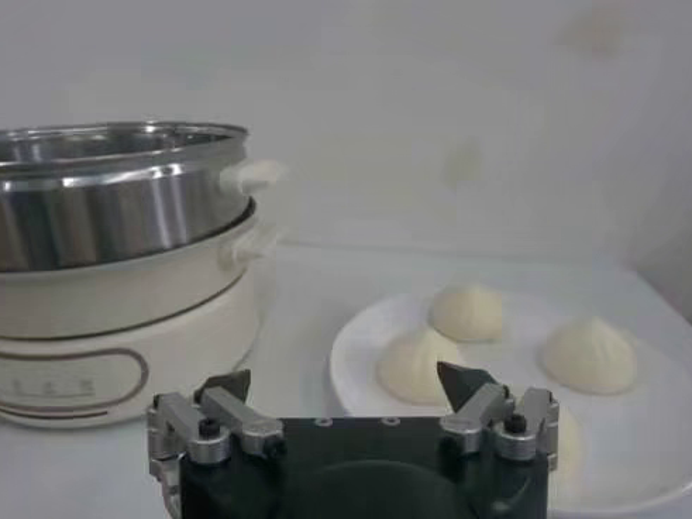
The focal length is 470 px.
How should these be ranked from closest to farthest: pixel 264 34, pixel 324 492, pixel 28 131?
1. pixel 324 492
2. pixel 28 131
3. pixel 264 34

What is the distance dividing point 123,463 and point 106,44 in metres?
0.688

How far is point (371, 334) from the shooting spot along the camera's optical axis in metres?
0.491

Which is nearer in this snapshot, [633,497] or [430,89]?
[633,497]

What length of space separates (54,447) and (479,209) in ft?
2.022

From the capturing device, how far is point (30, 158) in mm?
501

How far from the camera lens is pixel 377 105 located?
2.280 feet

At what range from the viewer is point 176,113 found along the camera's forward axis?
76.4cm

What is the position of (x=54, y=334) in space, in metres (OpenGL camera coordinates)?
(-0.217, -0.056, -0.332)

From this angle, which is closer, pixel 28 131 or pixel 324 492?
pixel 324 492

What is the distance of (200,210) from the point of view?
0.365 metres

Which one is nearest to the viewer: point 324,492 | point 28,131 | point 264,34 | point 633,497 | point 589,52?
point 324,492

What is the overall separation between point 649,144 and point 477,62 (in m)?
0.263

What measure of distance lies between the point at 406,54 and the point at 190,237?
45.8 centimetres

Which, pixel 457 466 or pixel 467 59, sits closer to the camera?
pixel 457 466

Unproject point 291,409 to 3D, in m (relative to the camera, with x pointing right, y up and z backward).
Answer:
(-0.049, -0.133, -0.407)

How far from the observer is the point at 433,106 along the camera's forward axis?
2.241ft

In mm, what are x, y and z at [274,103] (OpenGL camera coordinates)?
(-114, 245, -731)

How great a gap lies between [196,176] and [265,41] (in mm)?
441

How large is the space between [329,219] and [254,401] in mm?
406

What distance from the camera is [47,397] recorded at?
1.144ft

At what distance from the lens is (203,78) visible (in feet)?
2.435

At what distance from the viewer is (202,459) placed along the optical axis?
0.460ft
